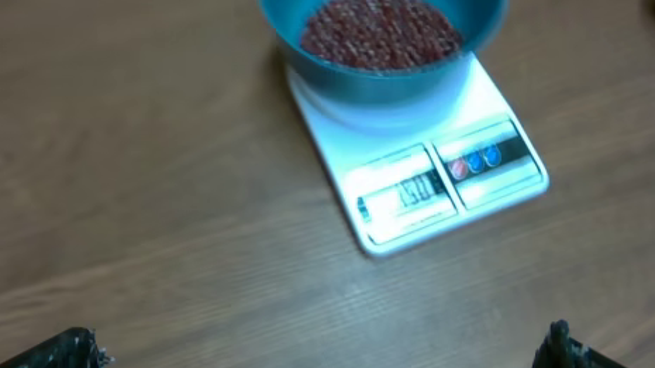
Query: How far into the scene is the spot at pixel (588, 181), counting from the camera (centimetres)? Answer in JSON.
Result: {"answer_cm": 35.9}
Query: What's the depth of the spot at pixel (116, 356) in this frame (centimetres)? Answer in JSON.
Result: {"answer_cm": 30.3}
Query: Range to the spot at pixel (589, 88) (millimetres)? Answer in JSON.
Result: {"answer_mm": 399}
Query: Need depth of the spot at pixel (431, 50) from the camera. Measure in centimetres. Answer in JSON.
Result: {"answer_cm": 34.6}
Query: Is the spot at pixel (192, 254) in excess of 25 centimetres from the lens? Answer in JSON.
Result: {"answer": true}
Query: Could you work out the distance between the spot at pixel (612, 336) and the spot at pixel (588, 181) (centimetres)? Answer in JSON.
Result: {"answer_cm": 11.8}
